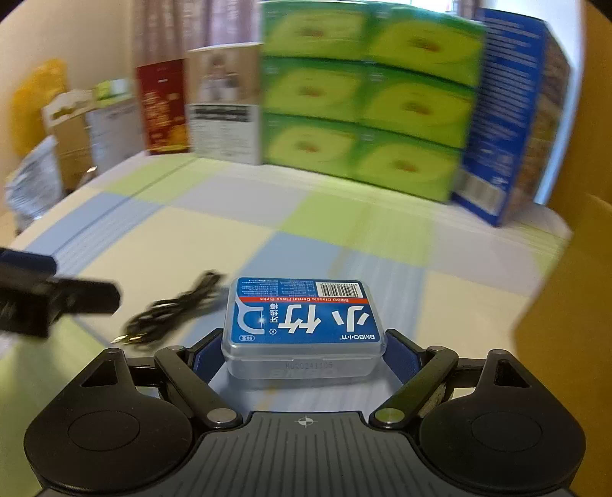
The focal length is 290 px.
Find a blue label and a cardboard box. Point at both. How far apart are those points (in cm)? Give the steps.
Blue label: at (272, 311), depth ≈ 13.1 cm
Cardboard box: at (298, 86), depth ≈ 30.7 cm
Offset in the image plane ≈ 24.3 cm
Depth offset = 30.7 - 13.1 = 17.6 cm
Total distance = sqrt(offset in the image plane^2 + depth offset^2) = sqrt(24.3^2 + 17.6^2) = 30.0 cm
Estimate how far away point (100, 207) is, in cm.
29.9
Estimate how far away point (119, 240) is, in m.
0.250
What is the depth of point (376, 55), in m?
0.250
